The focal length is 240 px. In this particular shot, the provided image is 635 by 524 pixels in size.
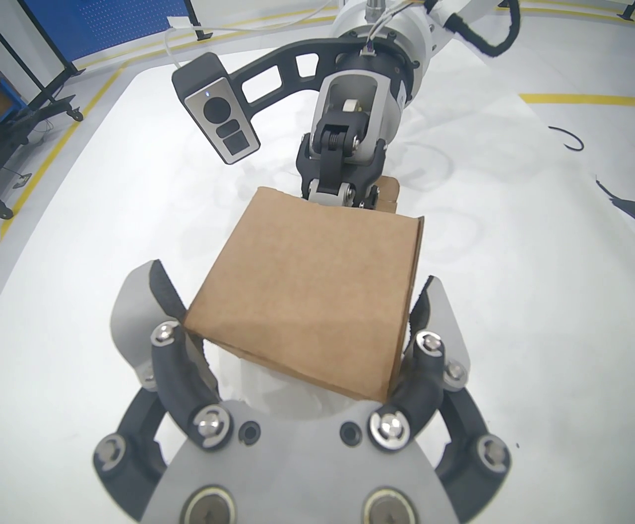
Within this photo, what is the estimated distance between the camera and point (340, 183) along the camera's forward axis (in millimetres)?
122

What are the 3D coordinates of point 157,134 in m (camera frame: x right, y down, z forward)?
(-0.194, -0.176, 0.306)

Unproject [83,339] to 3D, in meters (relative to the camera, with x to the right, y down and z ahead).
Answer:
(-0.172, 0.057, 0.176)

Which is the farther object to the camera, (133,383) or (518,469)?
(133,383)

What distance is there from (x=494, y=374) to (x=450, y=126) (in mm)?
264

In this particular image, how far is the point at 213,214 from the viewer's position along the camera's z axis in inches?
8.93

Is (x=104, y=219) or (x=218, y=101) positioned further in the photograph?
(x=104, y=219)

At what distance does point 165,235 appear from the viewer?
220 millimetres

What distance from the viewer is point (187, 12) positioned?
2.06 meters

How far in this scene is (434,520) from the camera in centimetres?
4.2

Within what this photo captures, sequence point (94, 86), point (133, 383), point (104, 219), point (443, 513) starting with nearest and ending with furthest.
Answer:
point (443, 513)
point (133, 383)
point (104, 219)
point (94, 86)

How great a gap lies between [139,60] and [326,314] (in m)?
3.41

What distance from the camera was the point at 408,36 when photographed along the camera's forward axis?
14.1 cm

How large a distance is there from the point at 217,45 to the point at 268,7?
2.011 ft

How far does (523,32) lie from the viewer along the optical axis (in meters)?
1.62

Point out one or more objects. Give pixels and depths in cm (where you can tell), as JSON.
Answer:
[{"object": "carton", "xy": [308, 293], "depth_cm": 9.2}, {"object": "loose black cable", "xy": [582, 143]}]

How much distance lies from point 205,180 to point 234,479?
0.26 meters

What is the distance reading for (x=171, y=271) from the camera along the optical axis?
0.20m
